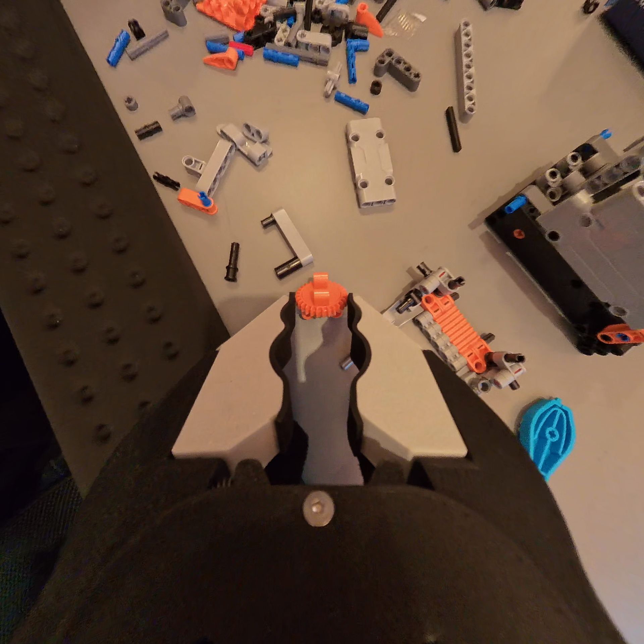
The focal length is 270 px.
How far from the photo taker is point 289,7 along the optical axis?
0.180 metres

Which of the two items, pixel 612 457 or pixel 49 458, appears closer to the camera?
pixel 612 457

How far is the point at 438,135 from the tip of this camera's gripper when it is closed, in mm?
140

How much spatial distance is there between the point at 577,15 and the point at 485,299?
226 mm

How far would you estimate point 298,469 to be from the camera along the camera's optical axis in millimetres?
154

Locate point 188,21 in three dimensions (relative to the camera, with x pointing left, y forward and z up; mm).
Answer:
(92, 187, 208)

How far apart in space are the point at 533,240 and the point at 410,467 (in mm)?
162

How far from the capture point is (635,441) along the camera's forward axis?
0.532ft

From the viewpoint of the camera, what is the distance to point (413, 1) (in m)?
0.194

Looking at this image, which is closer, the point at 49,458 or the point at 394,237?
the point at 394,237

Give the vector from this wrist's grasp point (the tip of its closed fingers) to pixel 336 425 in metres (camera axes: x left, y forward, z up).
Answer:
(-0.008, 0.007, -0.076)

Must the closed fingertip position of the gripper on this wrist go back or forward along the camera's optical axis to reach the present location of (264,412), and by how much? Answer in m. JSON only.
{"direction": "back", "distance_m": 0.081}

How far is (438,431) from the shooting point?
6.7 centimetres

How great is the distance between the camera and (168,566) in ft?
0.139

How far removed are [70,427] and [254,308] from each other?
0.359ft

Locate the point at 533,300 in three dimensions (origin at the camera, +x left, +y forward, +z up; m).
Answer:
(-0.135, 0.172, 0.014)

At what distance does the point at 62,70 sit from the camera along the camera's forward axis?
0.526 ft

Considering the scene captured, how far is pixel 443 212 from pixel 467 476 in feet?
0.543

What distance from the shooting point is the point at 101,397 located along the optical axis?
138 millimetres

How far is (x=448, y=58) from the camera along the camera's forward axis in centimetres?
19.0

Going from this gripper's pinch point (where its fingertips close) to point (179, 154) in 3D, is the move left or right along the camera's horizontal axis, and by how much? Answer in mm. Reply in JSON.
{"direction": "left", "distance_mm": 93}

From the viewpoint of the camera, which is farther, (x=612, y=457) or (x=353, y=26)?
(x=353, y=26)

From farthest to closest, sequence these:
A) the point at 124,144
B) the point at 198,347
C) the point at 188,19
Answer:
the point at 188,19 > the point at 124,144 > the point at 198,347

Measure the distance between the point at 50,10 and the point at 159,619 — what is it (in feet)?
1.012

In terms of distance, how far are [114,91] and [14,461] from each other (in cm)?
26.9

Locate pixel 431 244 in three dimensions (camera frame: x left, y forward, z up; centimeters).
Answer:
(-7.0, 17.4, 5.0)

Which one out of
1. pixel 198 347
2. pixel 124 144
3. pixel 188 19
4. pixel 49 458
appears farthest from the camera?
pixel 49 458
